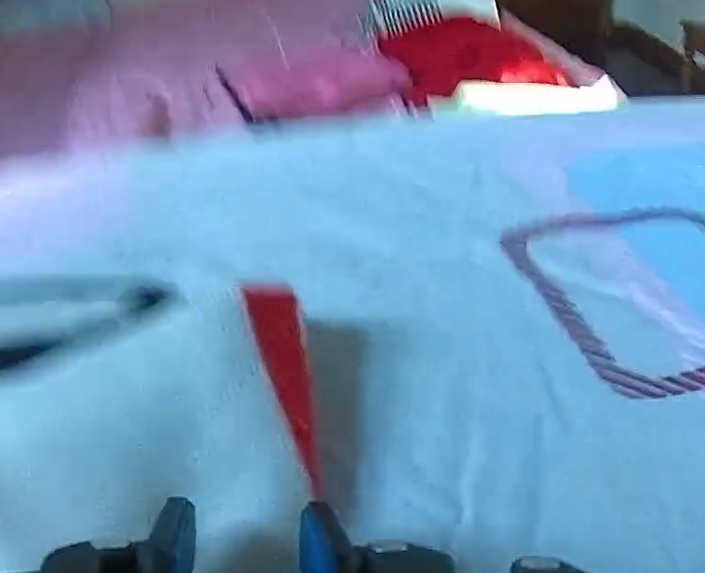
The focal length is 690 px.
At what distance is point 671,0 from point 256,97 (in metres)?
2.648

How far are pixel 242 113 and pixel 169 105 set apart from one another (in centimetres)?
12.8

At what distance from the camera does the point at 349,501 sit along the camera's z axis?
0.189 meters

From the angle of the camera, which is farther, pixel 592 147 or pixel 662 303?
pixel 592 147

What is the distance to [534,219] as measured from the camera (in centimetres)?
30.2

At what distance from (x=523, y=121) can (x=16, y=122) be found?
1.080 meters

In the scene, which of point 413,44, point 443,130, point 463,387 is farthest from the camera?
point 413,44

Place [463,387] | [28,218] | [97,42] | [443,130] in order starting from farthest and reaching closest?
[97,42] > [443,130] > [28,218] > [463,387]

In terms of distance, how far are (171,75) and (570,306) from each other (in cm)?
104.1

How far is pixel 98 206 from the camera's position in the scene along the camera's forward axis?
12.33 inches

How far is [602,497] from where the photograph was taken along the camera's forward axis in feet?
0.616

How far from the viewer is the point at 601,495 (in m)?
0.188

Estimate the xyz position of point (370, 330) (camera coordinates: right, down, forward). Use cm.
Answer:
(0.6, 1.5, 24.6)

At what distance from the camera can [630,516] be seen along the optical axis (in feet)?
0.595

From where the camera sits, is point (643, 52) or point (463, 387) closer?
point (463, 387)

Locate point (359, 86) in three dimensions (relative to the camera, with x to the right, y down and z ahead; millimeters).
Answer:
(16, -310, 1057)

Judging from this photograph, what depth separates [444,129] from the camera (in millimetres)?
373

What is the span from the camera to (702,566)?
167 millimetres

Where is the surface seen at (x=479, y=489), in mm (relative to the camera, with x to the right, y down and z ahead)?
(37, 57, 192)

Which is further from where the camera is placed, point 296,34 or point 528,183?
point 296,34

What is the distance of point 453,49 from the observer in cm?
115.3

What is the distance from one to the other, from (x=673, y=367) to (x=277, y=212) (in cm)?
17.7

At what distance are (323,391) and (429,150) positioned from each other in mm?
172
